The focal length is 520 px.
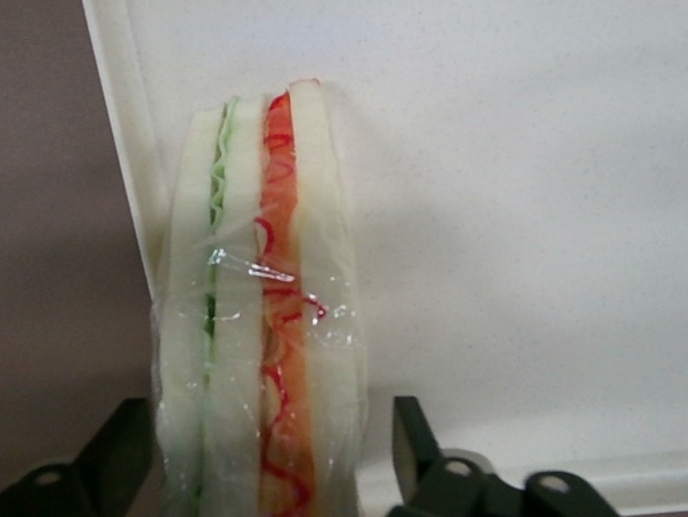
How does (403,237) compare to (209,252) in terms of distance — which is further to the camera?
(403,237)

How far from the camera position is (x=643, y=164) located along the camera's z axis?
18.7 cm

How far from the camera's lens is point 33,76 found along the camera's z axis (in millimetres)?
189

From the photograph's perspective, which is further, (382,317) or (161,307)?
(382,317)

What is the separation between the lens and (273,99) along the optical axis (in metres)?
0.185

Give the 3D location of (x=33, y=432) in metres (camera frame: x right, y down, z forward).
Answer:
(-0.137, 0.076, 0.225)

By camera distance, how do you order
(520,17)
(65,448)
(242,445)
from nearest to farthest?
1. (242,445)
2. (520,17)
3. (65,448)

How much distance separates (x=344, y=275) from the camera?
151mm

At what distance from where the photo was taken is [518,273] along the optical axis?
0.198 metres

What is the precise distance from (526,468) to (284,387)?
138 mm

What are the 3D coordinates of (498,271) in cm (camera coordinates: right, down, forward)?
(5.9, 0.5, 19.8)

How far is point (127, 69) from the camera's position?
0.183 metres

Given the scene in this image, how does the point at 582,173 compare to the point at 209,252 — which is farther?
the point at 582,173

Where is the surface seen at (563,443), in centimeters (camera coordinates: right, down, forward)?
(9.0, 7.5, 21.4)

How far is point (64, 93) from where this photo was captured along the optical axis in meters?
0.190

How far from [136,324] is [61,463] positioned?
7.4cm

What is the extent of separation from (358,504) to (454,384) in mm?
86

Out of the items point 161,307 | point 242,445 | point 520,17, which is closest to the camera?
point 242,445

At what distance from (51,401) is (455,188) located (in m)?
0.192

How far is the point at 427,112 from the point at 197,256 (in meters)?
0.096

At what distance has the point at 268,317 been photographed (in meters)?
0.138

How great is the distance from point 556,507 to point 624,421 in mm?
134

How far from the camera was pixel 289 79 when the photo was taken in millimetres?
185
